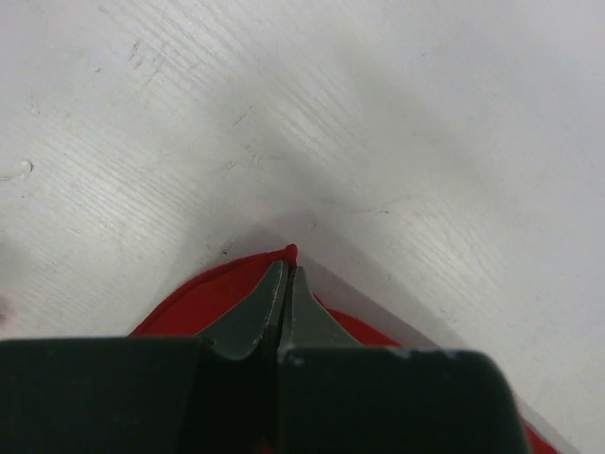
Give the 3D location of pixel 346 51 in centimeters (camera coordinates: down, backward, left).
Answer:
(-8.3, -17.0, -2.1)

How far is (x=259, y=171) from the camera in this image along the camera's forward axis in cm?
18.4

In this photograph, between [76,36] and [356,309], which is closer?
[76,36]

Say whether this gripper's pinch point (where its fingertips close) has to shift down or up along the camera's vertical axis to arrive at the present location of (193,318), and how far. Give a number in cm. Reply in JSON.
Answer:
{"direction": "down", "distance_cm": 2.9}

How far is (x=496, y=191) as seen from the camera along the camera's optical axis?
0.20 metres

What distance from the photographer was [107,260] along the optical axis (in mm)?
188

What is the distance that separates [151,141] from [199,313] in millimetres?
90

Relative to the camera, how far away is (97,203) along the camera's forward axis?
178 mm

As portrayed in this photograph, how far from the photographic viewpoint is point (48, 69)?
6.18 inches

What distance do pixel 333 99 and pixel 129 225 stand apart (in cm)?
11.7

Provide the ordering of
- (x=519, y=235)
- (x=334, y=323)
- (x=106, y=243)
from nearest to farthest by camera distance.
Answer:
1. (x=334, y=323)
2. (x=106, y=243)
3. (x=519, y=235)

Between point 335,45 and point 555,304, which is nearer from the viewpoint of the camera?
point 335,45

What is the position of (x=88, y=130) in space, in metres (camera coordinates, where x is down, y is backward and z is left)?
(-0.045, -0.167, 0.096)

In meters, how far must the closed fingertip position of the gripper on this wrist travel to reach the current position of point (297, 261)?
0.05

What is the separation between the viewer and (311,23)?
0.16 meters

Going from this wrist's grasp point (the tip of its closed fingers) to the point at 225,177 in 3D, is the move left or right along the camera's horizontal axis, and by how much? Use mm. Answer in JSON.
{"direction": "left", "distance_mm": 32}

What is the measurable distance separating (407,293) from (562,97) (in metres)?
0.13

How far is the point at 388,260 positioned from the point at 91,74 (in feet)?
0.56

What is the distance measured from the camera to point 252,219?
191 millimetres

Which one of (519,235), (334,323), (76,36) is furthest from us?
(519,235)

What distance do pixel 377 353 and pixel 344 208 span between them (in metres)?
0.17

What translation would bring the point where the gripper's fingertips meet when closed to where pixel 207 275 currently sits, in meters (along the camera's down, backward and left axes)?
(0.006, -0.048, 0.044)

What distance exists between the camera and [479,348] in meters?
0.24

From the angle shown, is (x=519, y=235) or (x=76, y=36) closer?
(x=76, y=36)

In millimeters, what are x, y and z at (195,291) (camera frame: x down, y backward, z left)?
(32, -198, 56)

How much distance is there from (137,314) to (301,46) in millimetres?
159

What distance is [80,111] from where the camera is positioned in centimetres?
16.4
